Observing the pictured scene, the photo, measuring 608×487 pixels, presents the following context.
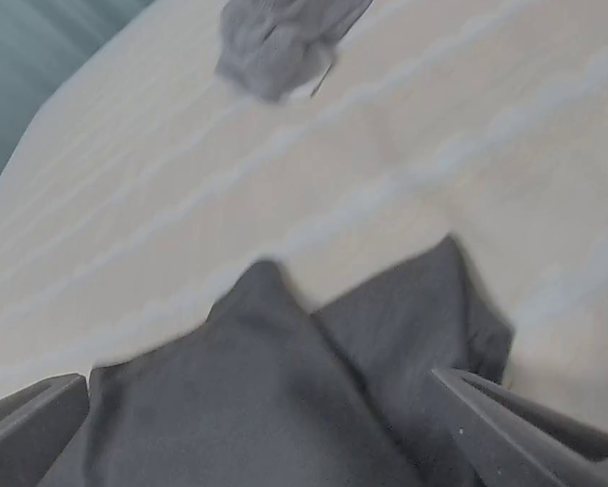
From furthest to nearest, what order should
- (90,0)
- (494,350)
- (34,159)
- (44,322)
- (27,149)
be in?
(90,0), (27,149), (34,159), (44,322), (494,350)

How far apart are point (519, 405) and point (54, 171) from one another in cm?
65.6

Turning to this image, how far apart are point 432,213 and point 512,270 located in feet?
0.136

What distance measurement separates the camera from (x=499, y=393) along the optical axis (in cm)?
7.9

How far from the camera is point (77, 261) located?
311 millimetres

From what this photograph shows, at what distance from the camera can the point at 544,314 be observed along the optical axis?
117 mm

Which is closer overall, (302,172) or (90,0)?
(302,172)

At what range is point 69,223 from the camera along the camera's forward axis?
367 mm

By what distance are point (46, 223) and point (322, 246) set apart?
1.371 feet

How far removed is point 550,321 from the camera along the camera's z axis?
115 mm

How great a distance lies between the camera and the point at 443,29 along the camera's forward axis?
0.205 m

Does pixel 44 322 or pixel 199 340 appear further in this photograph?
pixel 44 322

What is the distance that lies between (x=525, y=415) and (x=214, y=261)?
0.175m

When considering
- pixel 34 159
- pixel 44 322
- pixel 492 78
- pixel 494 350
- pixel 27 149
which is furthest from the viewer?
pixel 27 149

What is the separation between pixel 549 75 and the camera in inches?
6.01

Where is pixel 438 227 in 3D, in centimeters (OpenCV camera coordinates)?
(5.6, -0.6, 15.3)

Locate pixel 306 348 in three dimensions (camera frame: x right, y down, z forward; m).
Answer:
(0.001, 0.040, 0.144)

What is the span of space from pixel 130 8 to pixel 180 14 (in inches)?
35.26

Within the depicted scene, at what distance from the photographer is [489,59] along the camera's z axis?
176 millimetres

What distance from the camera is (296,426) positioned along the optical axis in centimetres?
12.5

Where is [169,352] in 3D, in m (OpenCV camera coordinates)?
(-0.070, 0.060, 0.189)

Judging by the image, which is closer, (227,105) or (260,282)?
(260,282)

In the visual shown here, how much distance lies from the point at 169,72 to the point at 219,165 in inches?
10.81
